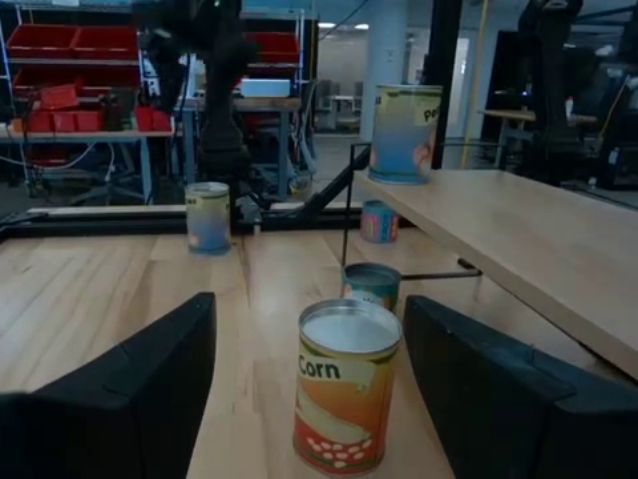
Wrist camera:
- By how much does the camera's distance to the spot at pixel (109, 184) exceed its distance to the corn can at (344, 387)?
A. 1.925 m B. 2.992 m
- B
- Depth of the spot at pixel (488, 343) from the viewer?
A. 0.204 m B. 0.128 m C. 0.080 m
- C
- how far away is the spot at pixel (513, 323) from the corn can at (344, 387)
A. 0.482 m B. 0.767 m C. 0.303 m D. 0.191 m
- C
